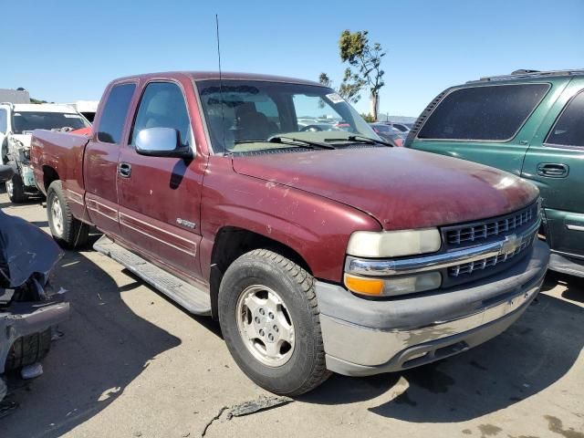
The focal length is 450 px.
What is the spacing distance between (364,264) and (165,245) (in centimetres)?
183

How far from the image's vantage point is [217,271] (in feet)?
9.78

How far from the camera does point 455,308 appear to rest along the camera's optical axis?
2180 millimetres

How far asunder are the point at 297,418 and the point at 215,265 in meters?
1.06

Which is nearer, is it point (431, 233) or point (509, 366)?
point (431, 233)

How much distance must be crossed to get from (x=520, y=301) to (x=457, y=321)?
2.00 feet

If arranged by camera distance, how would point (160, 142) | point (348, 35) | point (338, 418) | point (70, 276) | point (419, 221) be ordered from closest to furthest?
1. point (419, 221)
2. point (338, 418)
3. point (160, 142)
4. point (70, 276)
5. point (348, 35)

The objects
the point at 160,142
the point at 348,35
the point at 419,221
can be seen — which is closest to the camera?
the point at 419,221

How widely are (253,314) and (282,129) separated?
1.43 meters

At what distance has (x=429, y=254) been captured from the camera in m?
2.17

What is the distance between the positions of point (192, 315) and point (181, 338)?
42 cm

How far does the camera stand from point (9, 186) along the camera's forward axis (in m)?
8.71

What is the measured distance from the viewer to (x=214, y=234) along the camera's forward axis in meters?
2.88

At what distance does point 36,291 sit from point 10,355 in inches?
15.2

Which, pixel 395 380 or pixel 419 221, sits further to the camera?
pixel 395 380

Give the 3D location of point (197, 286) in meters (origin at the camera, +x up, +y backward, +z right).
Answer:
(-0.48, -3.27, -0.68)

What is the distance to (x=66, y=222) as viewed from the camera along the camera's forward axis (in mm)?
5164

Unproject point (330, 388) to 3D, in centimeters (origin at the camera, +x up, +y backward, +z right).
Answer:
(-105, -281, 24)

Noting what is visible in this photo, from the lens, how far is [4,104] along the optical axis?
10.0 m

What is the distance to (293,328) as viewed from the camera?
8.02 ft

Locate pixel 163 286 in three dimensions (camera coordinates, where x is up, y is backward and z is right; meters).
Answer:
(-0.50, -3.32, -0.94)

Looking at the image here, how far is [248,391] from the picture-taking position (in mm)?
2762

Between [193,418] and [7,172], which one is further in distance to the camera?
[7,172]
